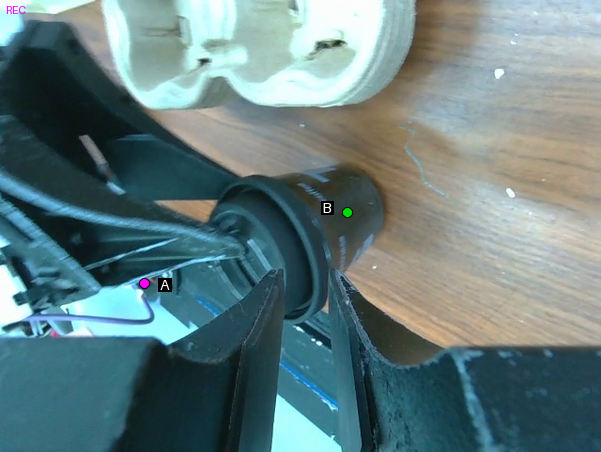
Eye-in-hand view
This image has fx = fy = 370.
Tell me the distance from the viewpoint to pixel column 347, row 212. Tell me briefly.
About 21.6 cm.
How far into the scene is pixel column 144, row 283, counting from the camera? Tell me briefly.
I'd estimate 54.6 cm.
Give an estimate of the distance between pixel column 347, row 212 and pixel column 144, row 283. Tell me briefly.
Looks like 43.4 cm.
